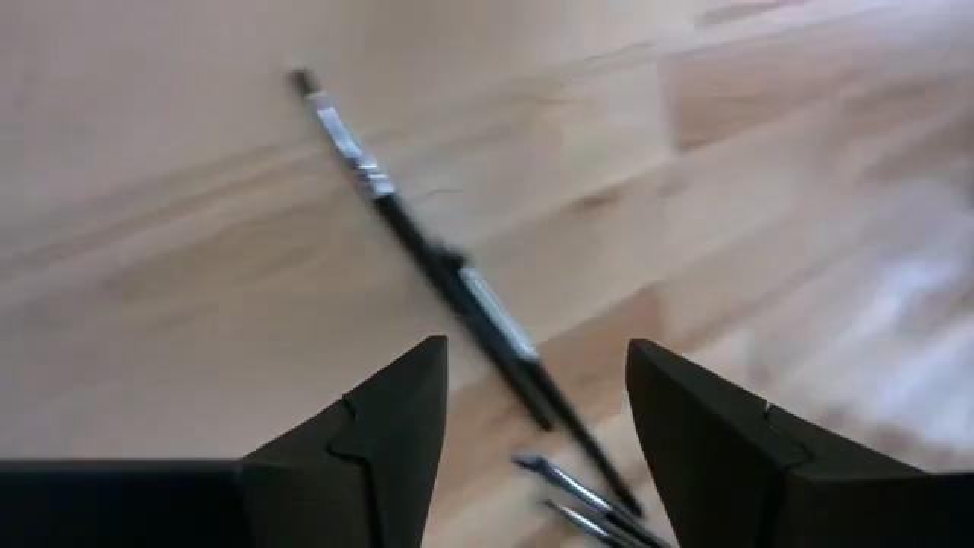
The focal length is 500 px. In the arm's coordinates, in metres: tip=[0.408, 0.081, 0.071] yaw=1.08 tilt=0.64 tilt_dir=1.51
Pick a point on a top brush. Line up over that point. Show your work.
Top brush: pixel (434, 262)
Where the gripper would land: (427, 326)
Gap right in the picture ≈ 0.002 m
Gap up in the picture ≈ 0.019 m
Picture right, in the arm's axes = (cos(yaw), sin(yaw)) = (cos(1.08), sin(1.08)) = (0.471, 0.882)
Picture up, in the arm's axes = (-sin(yaw), cos(yaw)) = (-0.882, 0.471)
Move = gap right · picture right + gap up · picture up = 0.002 · (0.471, 0.882) + 0.019 · (-0.882, 0.471) = (-0.016, 0.011) m
Goal = tip + move = (0.408, 0.081) + (-0.016, 0.011) = (0.392, 0.092) m
Distance to move = √((-0.016)² + 0.011²) = 0.019 m
Already lined up (within 0.02 m)? 0.019 < 0.02, so yes
